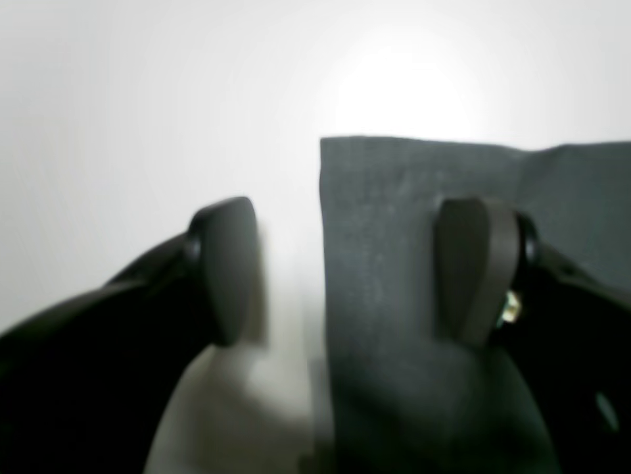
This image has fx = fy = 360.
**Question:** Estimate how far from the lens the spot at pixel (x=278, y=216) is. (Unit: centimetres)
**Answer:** 13.9 centimetres from the camera.

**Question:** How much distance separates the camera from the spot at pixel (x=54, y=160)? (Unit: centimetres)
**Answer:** I'd estimate 16.0 centimetres.

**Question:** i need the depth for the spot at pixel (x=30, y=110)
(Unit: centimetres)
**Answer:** It's about 15.9 centimetres away.

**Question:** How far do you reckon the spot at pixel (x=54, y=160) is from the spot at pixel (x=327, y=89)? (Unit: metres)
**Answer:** approx 0.117 metres

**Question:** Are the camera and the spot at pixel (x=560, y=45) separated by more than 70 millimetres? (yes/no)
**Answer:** yes

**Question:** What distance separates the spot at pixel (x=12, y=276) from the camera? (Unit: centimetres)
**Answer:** 16.6 centimetres.

